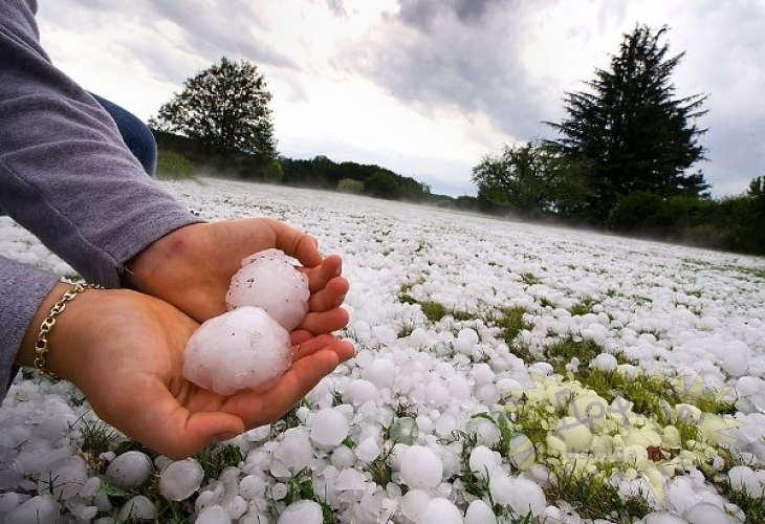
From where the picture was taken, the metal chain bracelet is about 0.34 meters away.
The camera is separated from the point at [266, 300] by 0.45 meters.
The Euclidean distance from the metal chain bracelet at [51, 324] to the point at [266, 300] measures 0.16 meters.
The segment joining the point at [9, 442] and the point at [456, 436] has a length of 0.36 meters.
